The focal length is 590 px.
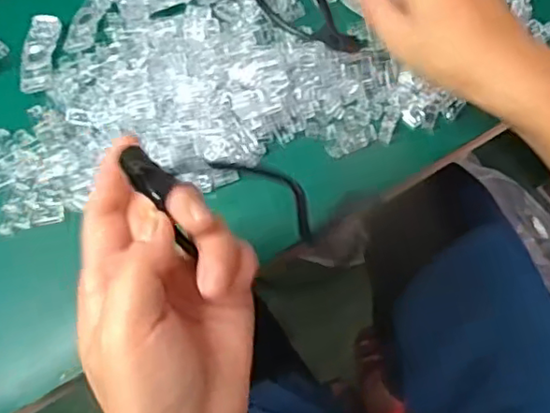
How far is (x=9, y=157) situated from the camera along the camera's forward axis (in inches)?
16.36

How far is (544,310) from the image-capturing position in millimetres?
492

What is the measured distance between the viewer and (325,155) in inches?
15.24

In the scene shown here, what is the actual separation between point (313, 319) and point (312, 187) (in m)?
0.69

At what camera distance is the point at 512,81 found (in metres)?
0.29

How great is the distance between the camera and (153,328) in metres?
0.25

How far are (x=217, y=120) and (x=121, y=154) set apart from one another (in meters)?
0.12

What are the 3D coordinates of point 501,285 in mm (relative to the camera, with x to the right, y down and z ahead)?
(207, 70, 515)

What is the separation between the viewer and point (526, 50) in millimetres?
287

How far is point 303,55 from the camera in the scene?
15.54 inches

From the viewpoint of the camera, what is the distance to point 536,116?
0.29 meters

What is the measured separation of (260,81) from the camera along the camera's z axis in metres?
0.39

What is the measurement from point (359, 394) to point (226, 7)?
58.5 centimetres

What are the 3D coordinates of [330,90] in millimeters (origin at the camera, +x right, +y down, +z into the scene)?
(39, -79, 390)

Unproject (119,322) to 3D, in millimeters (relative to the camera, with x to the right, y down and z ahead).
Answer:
(-59, 44, 246)

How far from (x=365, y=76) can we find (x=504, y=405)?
27.7 centimetres
